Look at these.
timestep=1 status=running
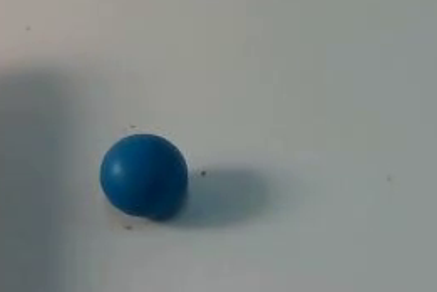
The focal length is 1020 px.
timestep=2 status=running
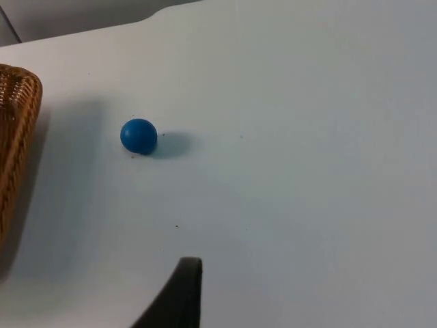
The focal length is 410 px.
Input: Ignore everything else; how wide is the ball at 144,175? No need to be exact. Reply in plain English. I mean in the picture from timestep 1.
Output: About 4 cm.
